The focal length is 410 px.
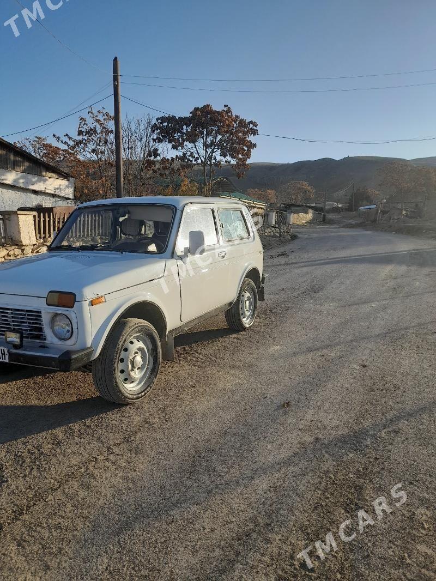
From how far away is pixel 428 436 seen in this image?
3.35 metres

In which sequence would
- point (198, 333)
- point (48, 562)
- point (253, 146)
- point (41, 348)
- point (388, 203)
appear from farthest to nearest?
point (388, 203), point (253, 146), point (198, 333), point (41, 348), point (48, 562)

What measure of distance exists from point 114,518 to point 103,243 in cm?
303

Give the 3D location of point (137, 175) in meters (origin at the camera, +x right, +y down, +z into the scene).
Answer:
(-5.19, -7.44, 26.45)

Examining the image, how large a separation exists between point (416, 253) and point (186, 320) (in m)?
14.4

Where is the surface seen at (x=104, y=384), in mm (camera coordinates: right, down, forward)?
(-1013, 838, 3654)

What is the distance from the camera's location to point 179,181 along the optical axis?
31.9m

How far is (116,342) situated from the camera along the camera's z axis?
11.9 ft

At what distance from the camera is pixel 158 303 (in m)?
4.13

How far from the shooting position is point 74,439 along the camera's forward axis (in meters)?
3.35

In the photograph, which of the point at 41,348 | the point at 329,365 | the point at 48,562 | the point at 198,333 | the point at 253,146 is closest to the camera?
the point at 48,562

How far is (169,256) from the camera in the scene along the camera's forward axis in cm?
439

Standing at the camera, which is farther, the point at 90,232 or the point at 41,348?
the point at 90,232

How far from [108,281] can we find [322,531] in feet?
8.07

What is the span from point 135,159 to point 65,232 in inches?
892

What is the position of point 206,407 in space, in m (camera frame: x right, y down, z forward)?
(-0.11, 1.12, 3.89)

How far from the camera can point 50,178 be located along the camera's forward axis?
2820 centimetres

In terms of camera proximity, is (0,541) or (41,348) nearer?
(0,541)

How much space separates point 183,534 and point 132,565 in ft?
1.07

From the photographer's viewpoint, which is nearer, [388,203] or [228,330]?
[228,330]

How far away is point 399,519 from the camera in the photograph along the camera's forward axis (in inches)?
96.7

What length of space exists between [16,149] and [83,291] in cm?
2641

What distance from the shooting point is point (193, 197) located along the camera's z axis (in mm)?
5266
